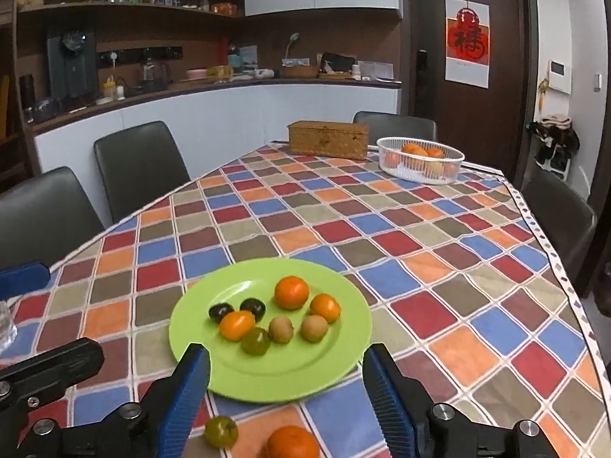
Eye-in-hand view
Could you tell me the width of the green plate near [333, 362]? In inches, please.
Roughly 8.5 inches
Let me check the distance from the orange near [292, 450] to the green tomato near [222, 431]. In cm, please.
Roughly 6.0 centimeters
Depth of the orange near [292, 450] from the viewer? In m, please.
Roughly 0.200 meters
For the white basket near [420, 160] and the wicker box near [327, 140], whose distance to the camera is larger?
The wicker box
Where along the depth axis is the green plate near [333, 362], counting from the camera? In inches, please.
Roughly 11.3 inches
